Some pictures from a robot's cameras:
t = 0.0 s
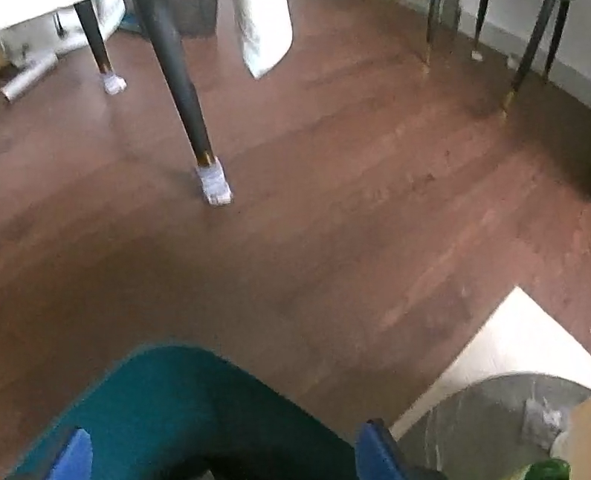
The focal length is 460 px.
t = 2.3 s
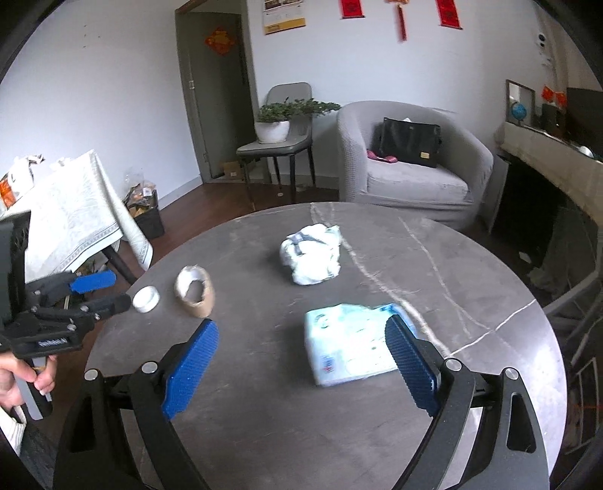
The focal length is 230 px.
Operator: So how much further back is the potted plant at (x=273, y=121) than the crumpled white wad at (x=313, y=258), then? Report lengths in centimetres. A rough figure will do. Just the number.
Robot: 94
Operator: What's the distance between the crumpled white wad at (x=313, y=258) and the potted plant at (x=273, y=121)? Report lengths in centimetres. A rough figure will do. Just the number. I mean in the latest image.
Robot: 122
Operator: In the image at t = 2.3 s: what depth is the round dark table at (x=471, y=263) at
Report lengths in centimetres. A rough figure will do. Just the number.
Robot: 21
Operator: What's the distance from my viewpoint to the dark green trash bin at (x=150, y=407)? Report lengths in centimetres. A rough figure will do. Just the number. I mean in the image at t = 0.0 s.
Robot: 35
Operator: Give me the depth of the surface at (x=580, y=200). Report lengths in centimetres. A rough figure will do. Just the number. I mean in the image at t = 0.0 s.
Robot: 97
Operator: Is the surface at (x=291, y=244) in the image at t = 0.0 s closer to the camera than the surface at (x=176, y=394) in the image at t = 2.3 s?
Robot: Nope.
